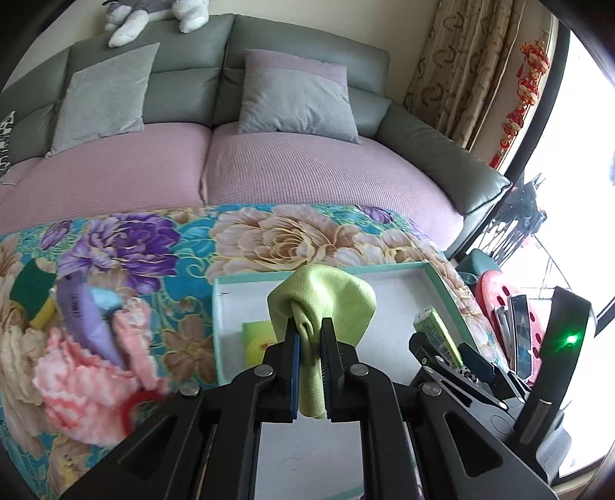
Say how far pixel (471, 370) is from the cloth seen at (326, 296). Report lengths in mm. Straight line: 172 mm.
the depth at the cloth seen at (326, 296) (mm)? Depth: 125 mm.
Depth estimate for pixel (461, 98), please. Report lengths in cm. About 73.7 cm from the camera.
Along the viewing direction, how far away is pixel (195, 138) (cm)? Around 57.5 cm.
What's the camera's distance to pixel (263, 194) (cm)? Around 42.0 cm.
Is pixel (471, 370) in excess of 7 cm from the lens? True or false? True
